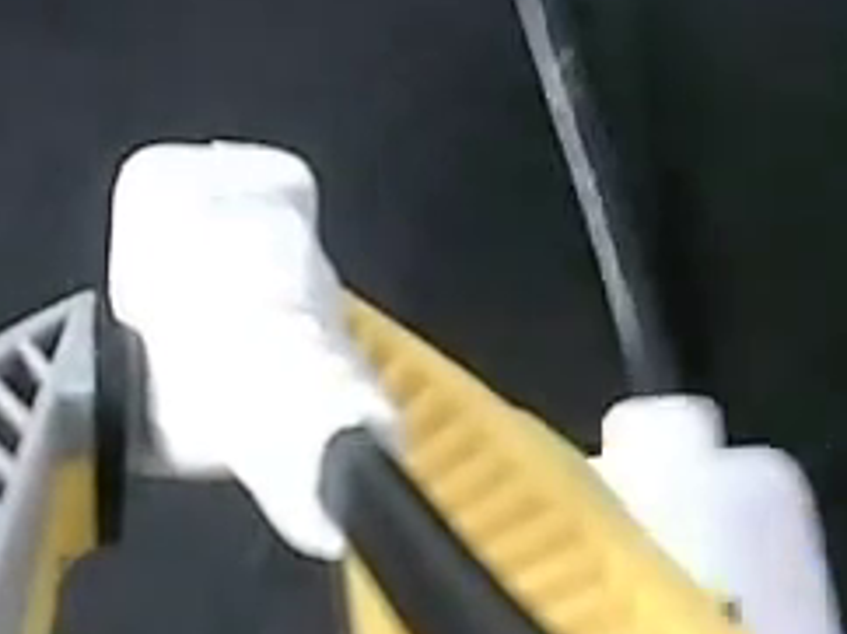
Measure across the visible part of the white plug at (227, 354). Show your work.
True span ≈ 1.6 cm
Opposite edges: (148, 374), (348, 326)
Apparent span = √((348 − 148)² + (374 − 326)²) = 206 px
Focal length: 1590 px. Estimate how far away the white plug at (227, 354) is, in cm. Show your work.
Depth = focal length × true span / apparent span = 1590 × 1.6 / 206 = 12.3 cm
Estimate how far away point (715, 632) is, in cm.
9.2
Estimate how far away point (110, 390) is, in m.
0.119
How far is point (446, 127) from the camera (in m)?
0.207
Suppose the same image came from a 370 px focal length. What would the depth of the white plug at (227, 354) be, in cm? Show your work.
Depth = focal length × true span / apparent span = 370 × 1.6 / 206 = 2.9 cm
